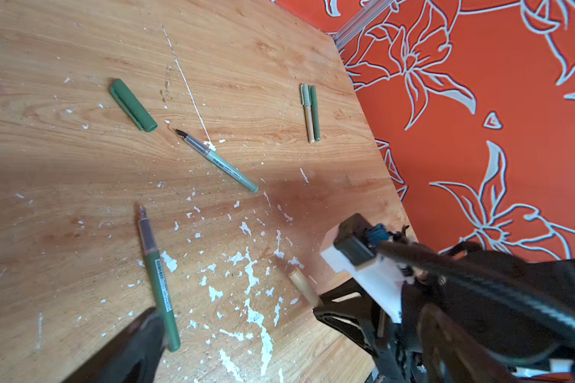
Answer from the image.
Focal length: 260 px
**Question:** How much should the hand move in the plane perpendicular to the gripper's axis to point right at the dark green cap?
**Answer:** Left: 160 millimeters and up: 24 millimeters

**Question:** Is the tool tip left of the dark green pen at pixel 157,274?
**Answer:** No

**Question:** how much do we shift the wrist sideways to center the fingers on the pale green pen at pixel 216,161
**Answer:** Left: 85 millimeters

